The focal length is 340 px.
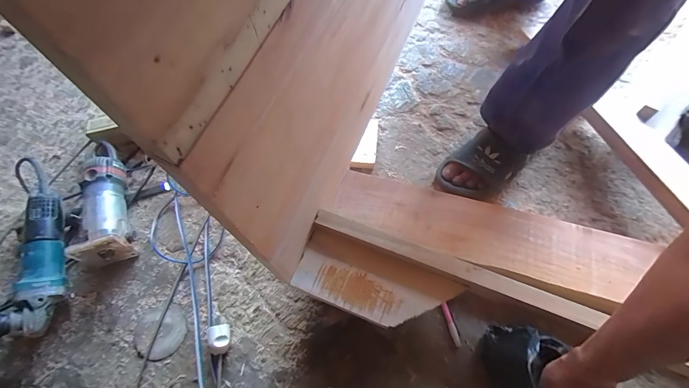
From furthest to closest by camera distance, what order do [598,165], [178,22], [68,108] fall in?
[68,108] → [598,165] → [178,22]

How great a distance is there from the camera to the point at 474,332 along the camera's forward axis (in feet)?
1.91

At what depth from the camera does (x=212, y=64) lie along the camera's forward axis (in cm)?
22.7

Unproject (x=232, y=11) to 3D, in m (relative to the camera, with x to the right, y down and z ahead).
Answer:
(-0.075, -0.122, 0.229)

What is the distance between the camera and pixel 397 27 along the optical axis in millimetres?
680

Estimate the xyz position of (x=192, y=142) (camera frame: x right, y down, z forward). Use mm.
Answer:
(-103, -35, 233)

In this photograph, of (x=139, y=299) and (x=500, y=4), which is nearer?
(x=139, y=299)

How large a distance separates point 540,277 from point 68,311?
2.667 feet

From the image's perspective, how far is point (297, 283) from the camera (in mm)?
538

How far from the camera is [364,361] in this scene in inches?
22.29

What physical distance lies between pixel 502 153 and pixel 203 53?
0.62 m

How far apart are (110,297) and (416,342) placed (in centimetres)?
55.0

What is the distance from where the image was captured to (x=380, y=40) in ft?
1.94

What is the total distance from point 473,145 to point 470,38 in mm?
371

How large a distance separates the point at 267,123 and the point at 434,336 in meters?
0.46

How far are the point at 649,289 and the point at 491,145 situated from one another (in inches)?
17.06

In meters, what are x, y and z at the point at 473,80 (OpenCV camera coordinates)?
(0.316, -0.280, 0.845)

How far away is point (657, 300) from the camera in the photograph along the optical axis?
280mm

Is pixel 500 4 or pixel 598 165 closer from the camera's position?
pixel 598 165

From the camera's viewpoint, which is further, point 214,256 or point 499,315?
point 214,256

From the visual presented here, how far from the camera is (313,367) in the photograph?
560mm

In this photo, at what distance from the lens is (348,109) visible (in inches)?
21.55

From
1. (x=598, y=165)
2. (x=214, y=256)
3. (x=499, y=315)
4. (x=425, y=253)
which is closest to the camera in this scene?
(x=425, y=253)
